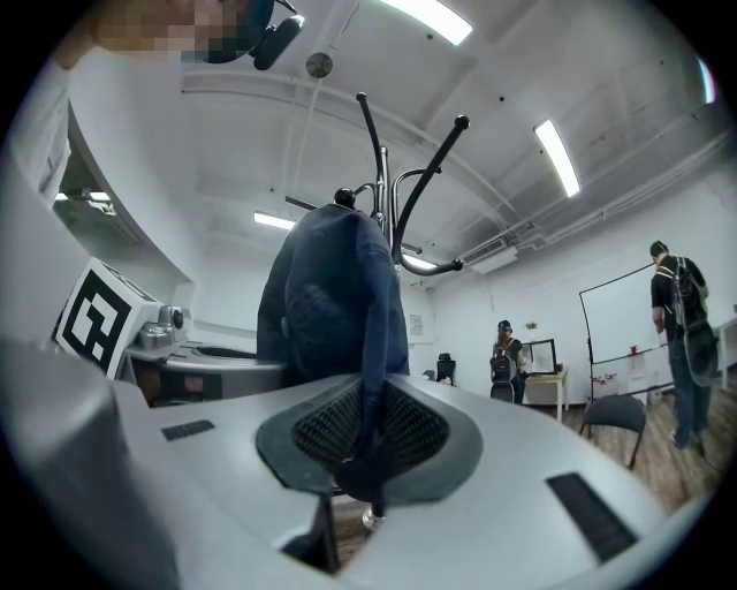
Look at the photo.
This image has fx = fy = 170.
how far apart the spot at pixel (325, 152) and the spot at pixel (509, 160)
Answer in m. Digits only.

2.51

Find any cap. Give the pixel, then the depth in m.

(504, 325), 1.86 meters

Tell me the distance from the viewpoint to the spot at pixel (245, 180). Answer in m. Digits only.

2.02

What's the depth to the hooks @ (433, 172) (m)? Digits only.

0.21

